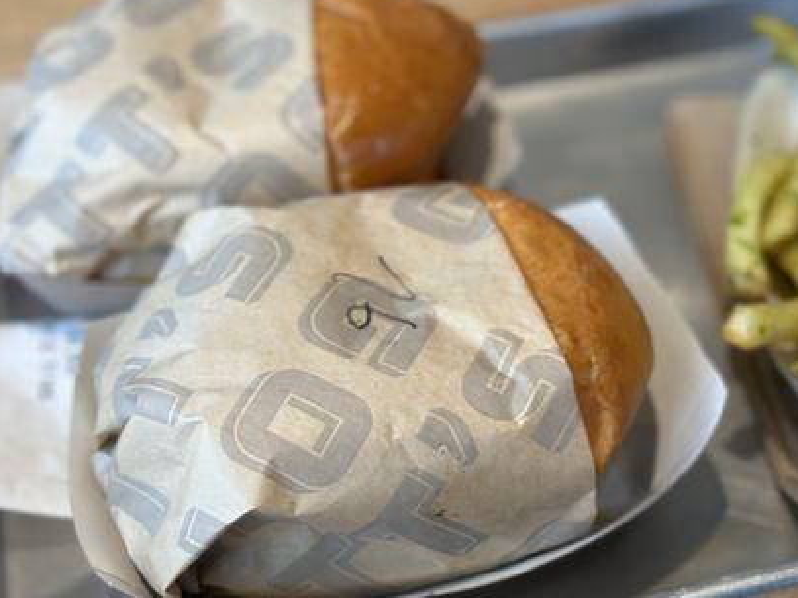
[INFO] physical length of the oval paper tray at (622, 483): 146mm
[INFO] length (the wrapped burger at (365, 397)): 112mm
[INFO] the wrapped burger at (365, 397) depth (from camera): 339mm
